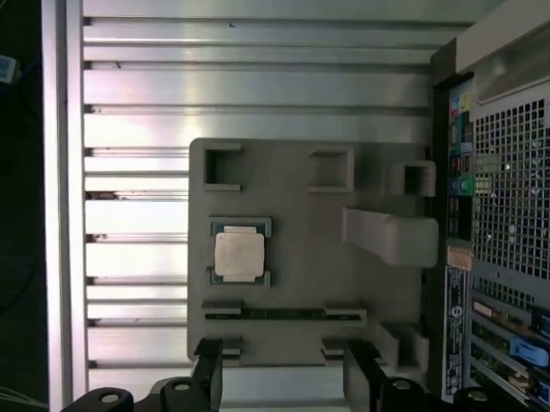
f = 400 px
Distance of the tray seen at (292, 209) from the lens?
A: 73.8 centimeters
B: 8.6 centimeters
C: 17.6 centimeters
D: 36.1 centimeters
D
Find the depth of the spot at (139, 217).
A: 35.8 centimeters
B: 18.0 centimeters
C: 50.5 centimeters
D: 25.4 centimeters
A
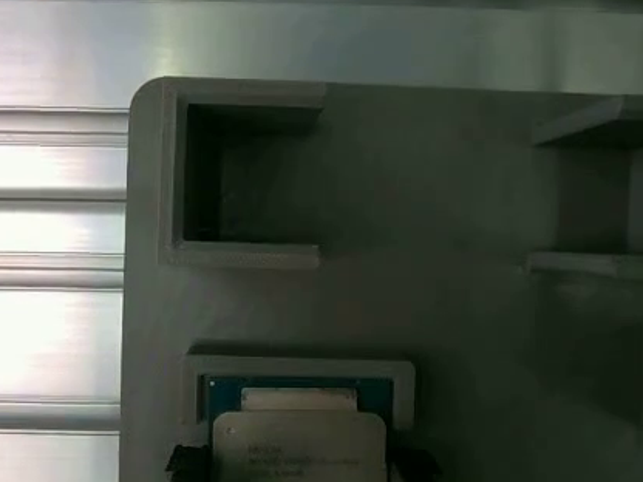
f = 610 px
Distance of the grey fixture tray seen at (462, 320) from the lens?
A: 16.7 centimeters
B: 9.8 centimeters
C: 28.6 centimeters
A
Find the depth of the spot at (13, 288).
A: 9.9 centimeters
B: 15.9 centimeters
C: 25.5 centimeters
B
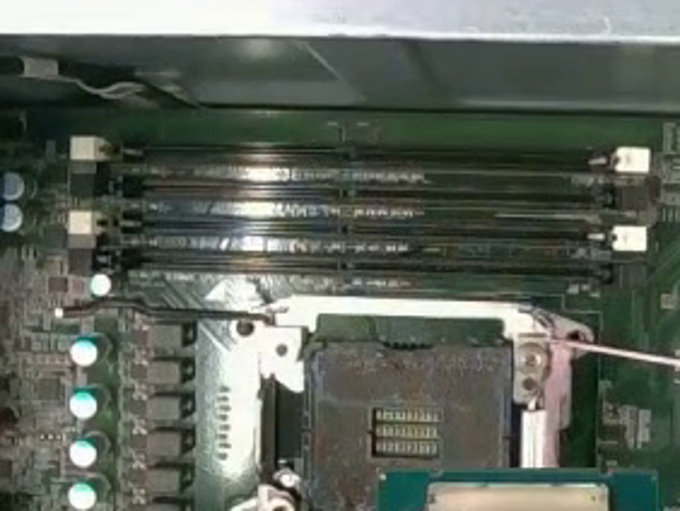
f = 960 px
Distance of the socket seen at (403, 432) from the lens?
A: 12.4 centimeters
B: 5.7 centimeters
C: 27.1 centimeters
C
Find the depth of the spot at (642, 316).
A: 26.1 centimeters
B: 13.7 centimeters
A
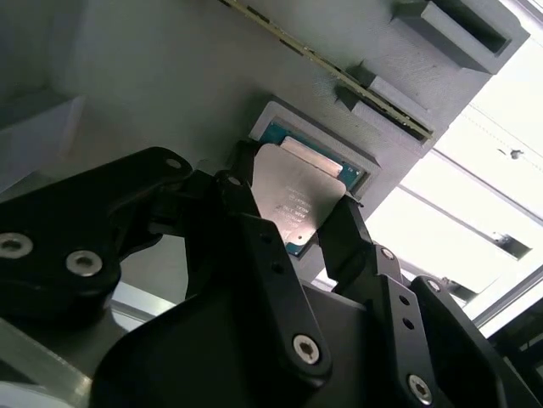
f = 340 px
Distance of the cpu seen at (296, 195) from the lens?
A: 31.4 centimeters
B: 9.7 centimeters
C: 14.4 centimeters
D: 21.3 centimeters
C
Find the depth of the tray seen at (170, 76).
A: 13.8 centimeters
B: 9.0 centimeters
A
